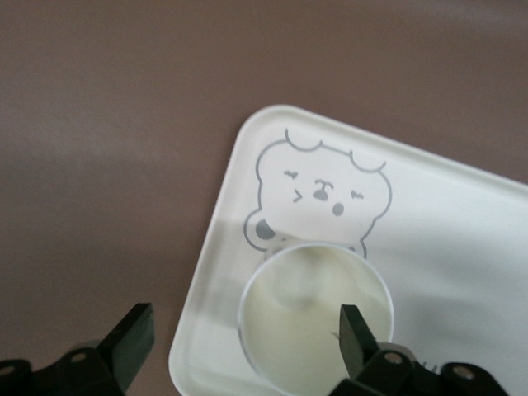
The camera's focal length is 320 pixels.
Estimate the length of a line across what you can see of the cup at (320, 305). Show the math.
Real size ≈ 9.2 cm
Edges: (251, 364), (369, 264)
Size in pixels = √((369 − 251)² + (364 − 264)²) = 155 px
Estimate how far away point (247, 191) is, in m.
0.232
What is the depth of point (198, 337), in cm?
23.1
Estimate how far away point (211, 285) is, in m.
0.231
